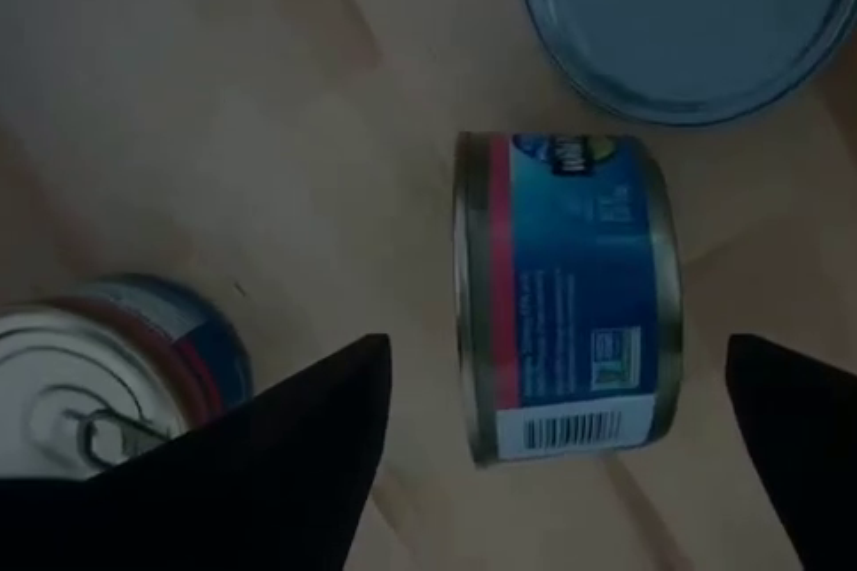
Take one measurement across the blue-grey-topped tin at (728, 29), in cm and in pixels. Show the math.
True span ~ 7.4 cm
Opposite edges: (536, 29), (850, 29)
Span in pixels = 850 - 536 = 314 px
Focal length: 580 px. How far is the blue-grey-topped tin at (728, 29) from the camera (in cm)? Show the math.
Depth = focal length * true span / span in pixels = 580 * 7.4 / 314 = 13.7 cm
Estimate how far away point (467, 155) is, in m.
0.12
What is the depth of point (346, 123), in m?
0.18
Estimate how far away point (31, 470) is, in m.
0.17
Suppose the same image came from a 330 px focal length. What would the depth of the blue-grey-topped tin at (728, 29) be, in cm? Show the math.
Depth = focal length * true span / span in pixels = 330 * 7.4 / 314 = 7.8 cm
